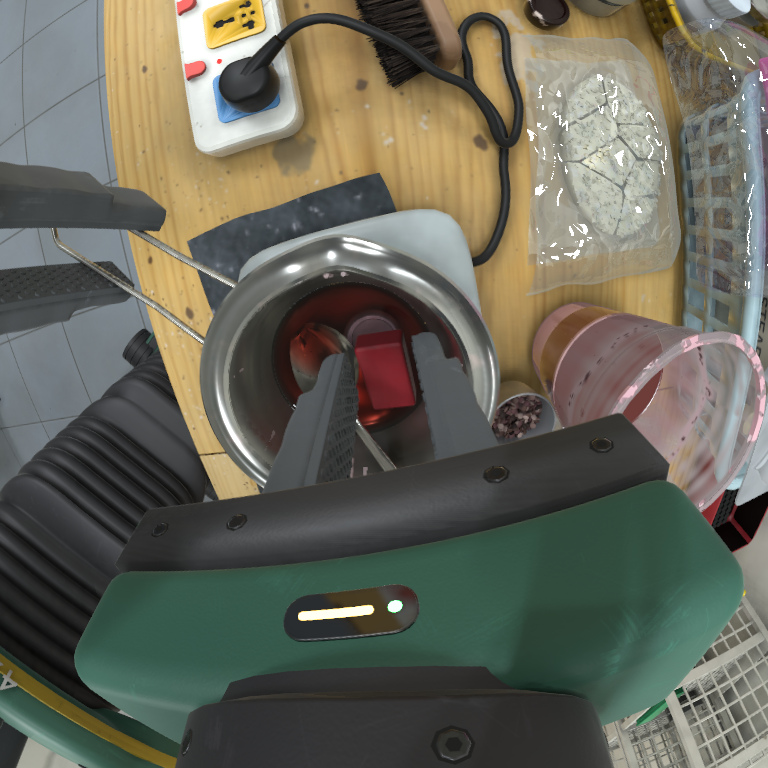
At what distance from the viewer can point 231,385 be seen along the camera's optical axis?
0.598 feet

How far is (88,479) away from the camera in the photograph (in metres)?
0.437

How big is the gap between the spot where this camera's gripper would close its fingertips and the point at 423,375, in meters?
0.050

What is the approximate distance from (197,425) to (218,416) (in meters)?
0.160

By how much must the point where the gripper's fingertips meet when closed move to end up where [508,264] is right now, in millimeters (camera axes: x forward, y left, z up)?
(83, -89, 78)

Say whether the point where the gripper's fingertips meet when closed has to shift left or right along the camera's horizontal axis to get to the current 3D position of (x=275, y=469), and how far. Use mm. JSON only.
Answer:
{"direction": "left", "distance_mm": 30}

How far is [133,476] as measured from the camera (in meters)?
0.509

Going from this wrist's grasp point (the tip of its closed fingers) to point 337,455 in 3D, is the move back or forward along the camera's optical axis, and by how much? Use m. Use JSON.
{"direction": "back", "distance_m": 0.060}

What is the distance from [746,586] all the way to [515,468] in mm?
679

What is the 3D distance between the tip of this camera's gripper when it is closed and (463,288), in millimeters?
79

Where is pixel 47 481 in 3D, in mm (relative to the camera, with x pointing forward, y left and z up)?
(393, 454, -132)

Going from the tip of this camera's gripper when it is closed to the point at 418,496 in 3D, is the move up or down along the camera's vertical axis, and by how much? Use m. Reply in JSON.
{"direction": "down", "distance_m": 0.027}

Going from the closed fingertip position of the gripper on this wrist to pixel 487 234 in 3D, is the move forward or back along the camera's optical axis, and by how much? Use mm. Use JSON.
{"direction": "forward", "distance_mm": 74}

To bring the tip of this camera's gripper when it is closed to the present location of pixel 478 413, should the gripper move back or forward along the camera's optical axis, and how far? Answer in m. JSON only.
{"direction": "back", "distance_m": 0.079}

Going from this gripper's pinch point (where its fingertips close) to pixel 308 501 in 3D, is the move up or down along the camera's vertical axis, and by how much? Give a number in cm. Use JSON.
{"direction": "down", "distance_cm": 3.0}

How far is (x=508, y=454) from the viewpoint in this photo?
71 mm

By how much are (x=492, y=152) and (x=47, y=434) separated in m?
1.786

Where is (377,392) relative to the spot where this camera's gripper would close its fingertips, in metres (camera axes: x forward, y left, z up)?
(0.034, 0.004, -0.013)

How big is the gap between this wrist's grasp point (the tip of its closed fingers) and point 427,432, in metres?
0.055

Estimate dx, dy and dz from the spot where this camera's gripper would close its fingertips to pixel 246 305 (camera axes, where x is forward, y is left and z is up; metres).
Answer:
(-0.022, 0.060, 0.026)
